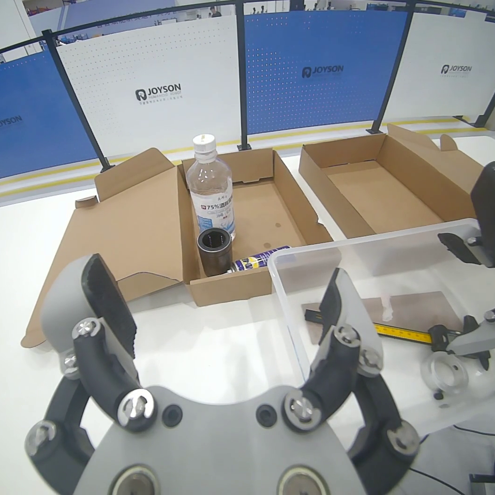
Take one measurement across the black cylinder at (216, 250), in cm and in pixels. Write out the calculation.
Real size: about 4.8 cm
Edges: (199, 254), (232, 247)
Size in pixels = sqrt((232 - 199)^2 + (254 - 247)^2) = 34 px
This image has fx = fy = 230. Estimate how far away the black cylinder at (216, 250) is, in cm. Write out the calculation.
Distance = focal length * real size / size in pixels = 230 * 4.8 / 34 = 32.5 cm
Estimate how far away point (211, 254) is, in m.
0.320
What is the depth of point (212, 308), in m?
0.341
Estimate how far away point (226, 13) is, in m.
1.641
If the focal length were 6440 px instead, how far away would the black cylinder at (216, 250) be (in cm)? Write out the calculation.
Distance = focal length * real size / size in pixels = 6440 * 4.8 / 34 = 909.2 cm
